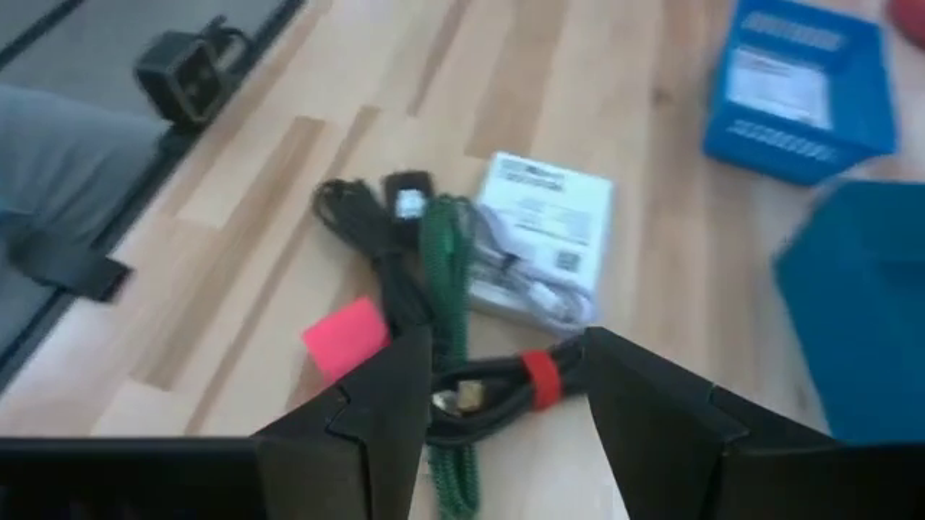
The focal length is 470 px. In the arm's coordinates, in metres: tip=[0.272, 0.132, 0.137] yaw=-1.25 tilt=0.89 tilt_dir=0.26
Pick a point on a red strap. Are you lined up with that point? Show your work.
Red strap: pixel (538, 360)
Spot straight below the gripper: (467, 438)
Offset right in the image ≈ 0.035 m
Offset up in the image ≈ 0.037 m
Image right, in the arm's axes = (cos(yaw), sin(yaw)) = (cos(-1.25), sin(-1.25)) = (0.315, -0.949)
Image up, in the arm's axes = (-sin(yaw), cos(yaw)) = (0.949, 0.315)
Move = offset right × image right + offset up × image up = 0.035 × (0.315, -0.949) + 0.037 × (0.949, 0.315) = (0.046, -0.022) m
New position = tip + move = (0.272, 0.132) + (0.046, -0.022) = (0.318, 0.110) m
Distance to move = √(0.046² + (-0.022)²) = 0.051 m
Lined up (within 0.02 m)? 0.051 ≥ 0.02, so no
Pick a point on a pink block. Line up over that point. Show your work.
Pink block: pixel (349, 337)
Spot straight below the gripper: (467, 438)
Offset right in the image ≈ -0.059 m
Offset up in the image ≈ 0.048 m
Image right, in the arm's axes = (cos(yaw), sin(yaw)) = (cos(-1.25), sin(-1.25)) = (0.315, -0.949)
Image up, in the arm's axes = (-sin(yaw), cos(yaw)) = (0.949, 0.315)
Move = offset right × image right + offset up × image up = -0.059 × (0.315, -0.949) + 0.048 × (0.949, 0.315) = (0.027, 0.071) m
New position = tip + move = (0.272, 0.132) + (0.027, 0.071) = (0.299, 0.203) m
Distance to move = √(0.027² + 0.071²) = 0.076 m
Lined up before moving (within 0.02 m)? 0.076 ≥ 0.02, so no
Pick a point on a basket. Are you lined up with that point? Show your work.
Basket: pixel (801, 106)
Spot straight below the gripper: (467, 438)
Offset right in the image ≈ 0.283 m
Offset up in the image ≈ 0.275 m
Image right, in the arm's axes = (cos(yaw), sin(yaw)) = (cos(-1.25), sin(-1.25)) = (0.315, -0.949)
Image up, in the arm's axes = (-sin(yaw), cos(yaw)) = (0.949, 0.315)
Move = offset right × image right + offset up × image up = 0.283 × (0.315, -0.949) + 0.275 × (0.949, 0.315) = (0.350, -0.182) m
New position = tip + move = (0.272, 0.132) + (0.350, -0.182) = (0.622, -0.050) m
Distance to move = √(0.350² + (-0.182)²) = 0.394 m
Lined up (within 0.02 m)? 0.394 ≥ 0.02, so no
